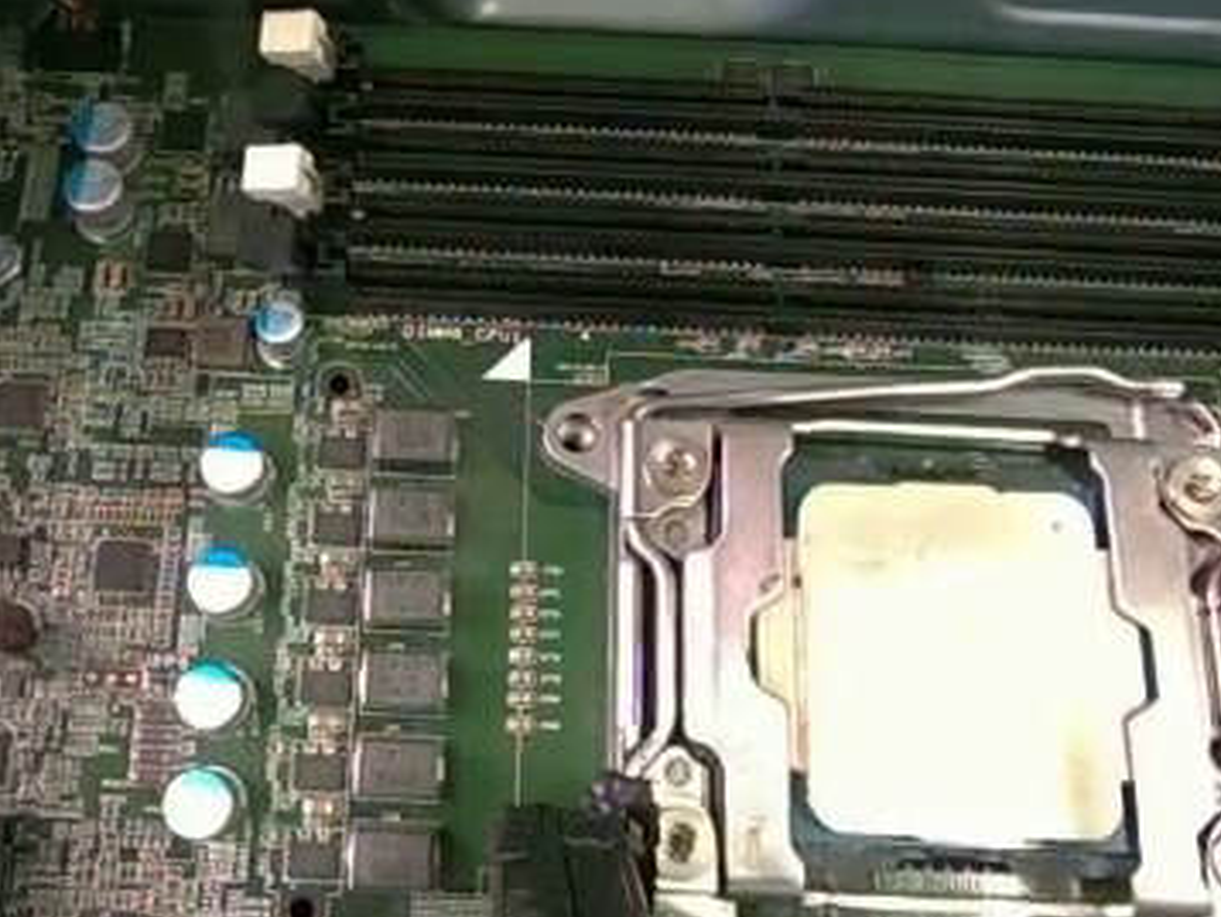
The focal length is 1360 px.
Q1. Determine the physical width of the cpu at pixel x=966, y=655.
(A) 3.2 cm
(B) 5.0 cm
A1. (B) 5.0 cm

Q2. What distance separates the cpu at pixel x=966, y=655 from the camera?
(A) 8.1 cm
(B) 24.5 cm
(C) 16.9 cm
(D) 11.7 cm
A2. (C) 16.9 cm

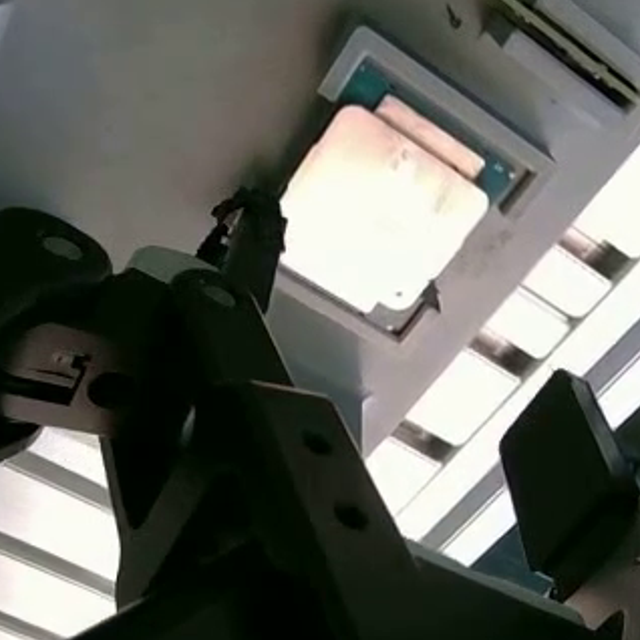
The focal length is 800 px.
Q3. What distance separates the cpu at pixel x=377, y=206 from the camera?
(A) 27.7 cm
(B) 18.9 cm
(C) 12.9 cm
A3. (B) 18.9 cm

